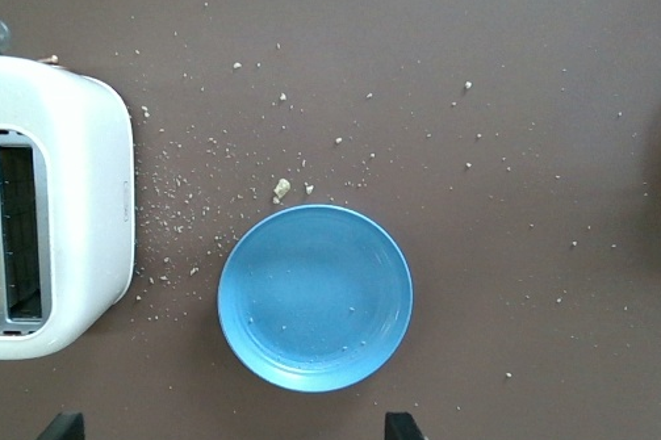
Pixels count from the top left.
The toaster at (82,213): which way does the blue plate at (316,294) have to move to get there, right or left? left
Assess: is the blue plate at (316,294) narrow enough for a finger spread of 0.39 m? yes
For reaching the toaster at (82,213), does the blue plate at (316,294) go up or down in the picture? up
